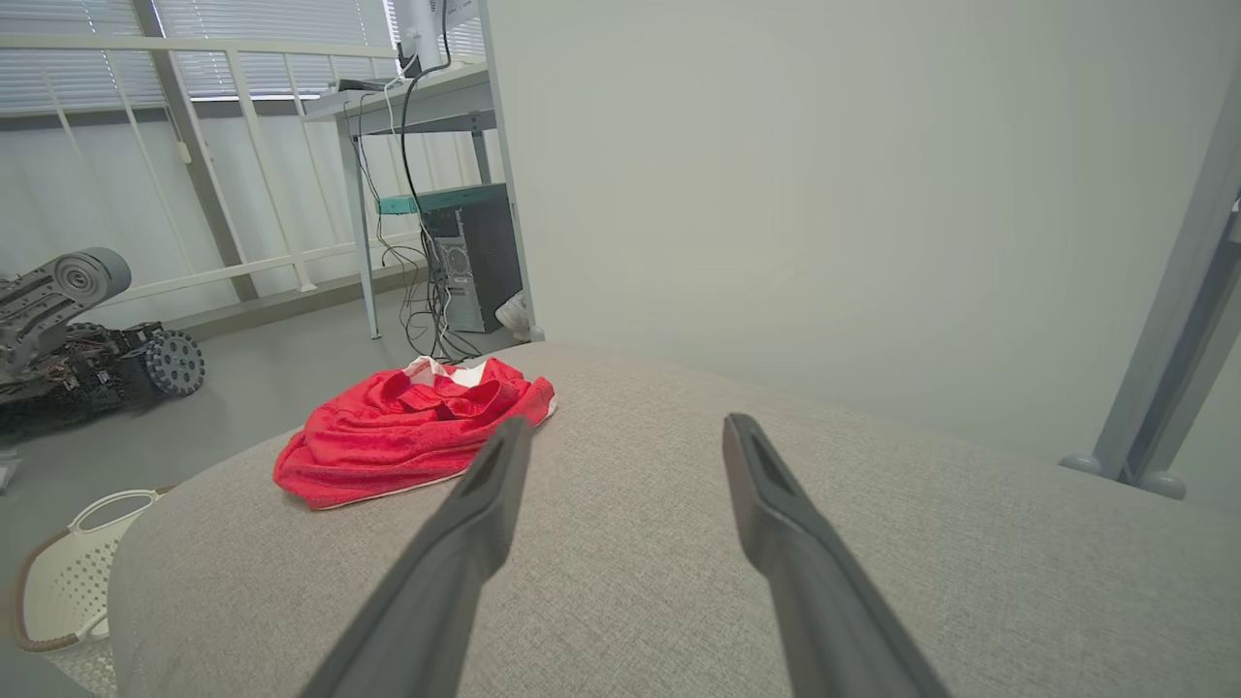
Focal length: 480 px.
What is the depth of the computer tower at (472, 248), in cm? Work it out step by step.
Actual size ≈ 46.7 cm
Opposite edges: (463, 188), (485, 331)
Size in pixels = √((485 - 463)² + (331 - 188)²) = 145 px
Distance = focal length · actual size / size in pixels = 480 · 46.7 / 145 = 154.6 cm
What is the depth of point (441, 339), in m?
1.746
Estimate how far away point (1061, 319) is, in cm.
49.8
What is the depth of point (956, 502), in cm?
28.7
